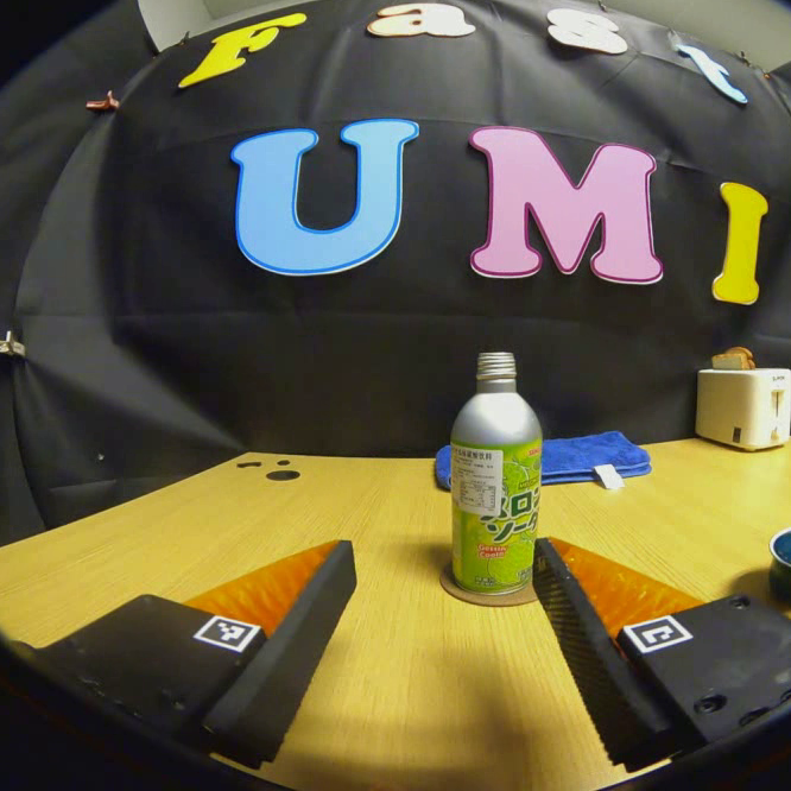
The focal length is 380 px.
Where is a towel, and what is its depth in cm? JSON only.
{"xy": [570, 454], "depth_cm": 57.7}
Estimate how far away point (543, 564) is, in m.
0.129
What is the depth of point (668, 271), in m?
0.605
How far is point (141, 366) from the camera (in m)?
0.547
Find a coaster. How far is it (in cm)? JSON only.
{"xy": [523, 596], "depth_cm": 22.9}
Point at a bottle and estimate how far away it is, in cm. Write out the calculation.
Pixel: (497, 430)
Opposite edges: (450, 472), (540, 472)
Size in pixels = 540 - 450 = 90 px
Real size: about 6.0 cm
Distance = focal length * real size / size in pixels = 380 * 6.0 / 90 = 25.3 cm
